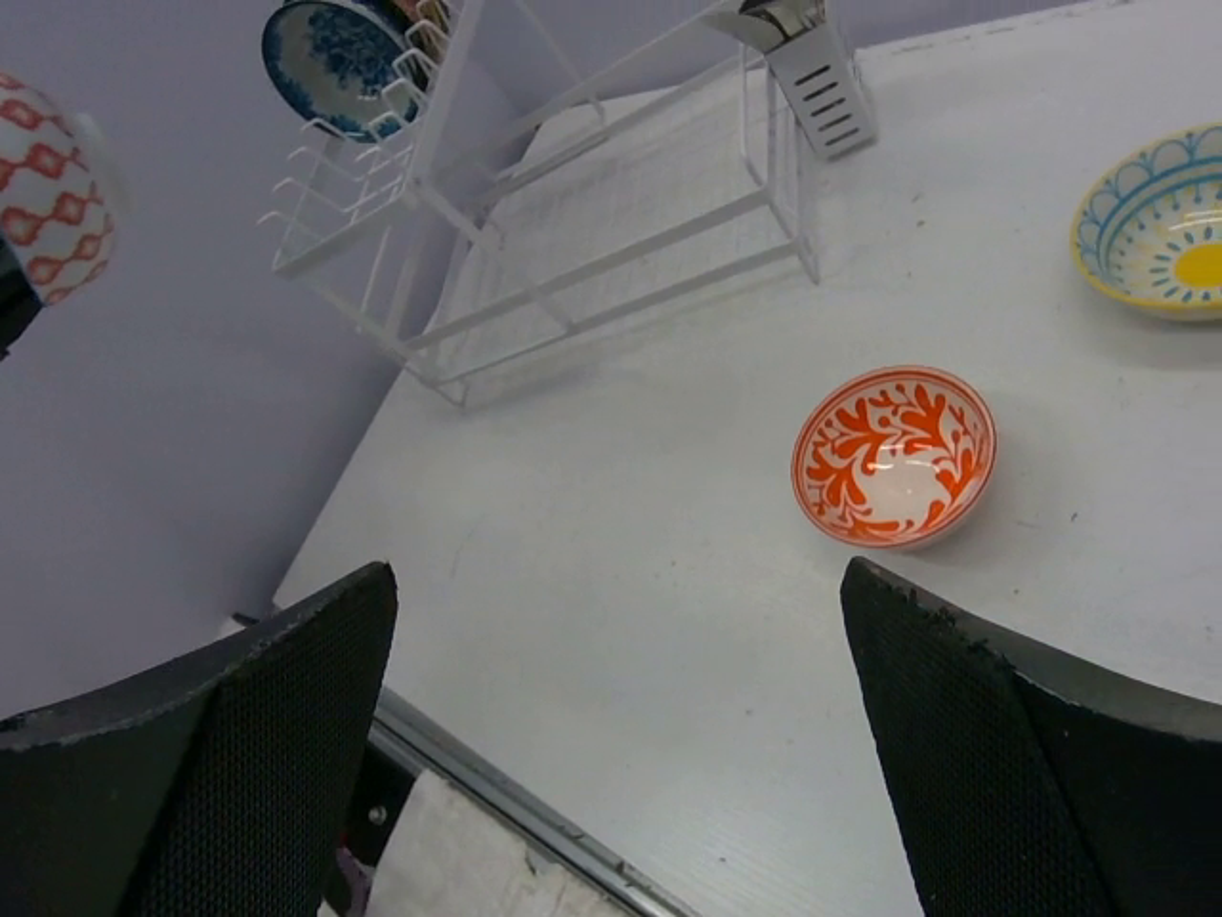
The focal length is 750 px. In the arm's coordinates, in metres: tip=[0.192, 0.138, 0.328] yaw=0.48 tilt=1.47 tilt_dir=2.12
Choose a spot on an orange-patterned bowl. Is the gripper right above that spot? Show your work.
Orange-patterned bowl: at (898, 449)
Where the gripper would land: (984, 794)
Offset right in the image ≈ 0.000 m
Offset up in the image ≈ 0.194 m
Image right, in the arm's axes = (cos(yaw), sin(yaw)) = (cos(0.48), sin(0.48)) = (0.887, 0.462)
Image up, in the arm's axes = (-sin(yaw), cos(yaw)) = (-0.462, 0.887)
Move = offset right × image right + offset up × image up = 0.000 × (0.887, 0.462) + 0.194 × (-0.462, 0.887) = (-0.090, 0.172) m
New position = tip + move = (0.192, 0.138) + (-0.090, 0.172) = (0.102, 0.310) m
Distance to move = √((-0.090)² + 0.172²) = 0.194 m
Lined up (within 0.02 m)? 0.194 ≥ 0.02, so no
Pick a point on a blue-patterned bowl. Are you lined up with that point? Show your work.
Blue-patterned bowl: at (1148, 224)
Where the gripper would land: (984, 794)
Offset right in the image ≈ 0.166 m
Offset up in the image ≈ 0.287 m
Image right, in the arm's axes = (cos(yaw), sin(yaw)) = (cos(0.48), sin(0.48)) = (0.887, 0.462)
Image up, in the arm's axes = (-sin(yaw), cos(yaw)) = (-0.462, 0.887)
Move = offset right × image right + offset up × image up = 0.166 × (0.887, 0.462) + 0.287 × (-0.462, 0.887) = (0.015, 0.331) m
New position = tip + move = (0.192, 0.138) + (0.015, 0.331) = (0.207, 0.469) m
Distance to move = √(0.015² + 0.331²) = 0.331 m
Lined up (within 0.02 m)? 0.331 ≥ 0.02, so no
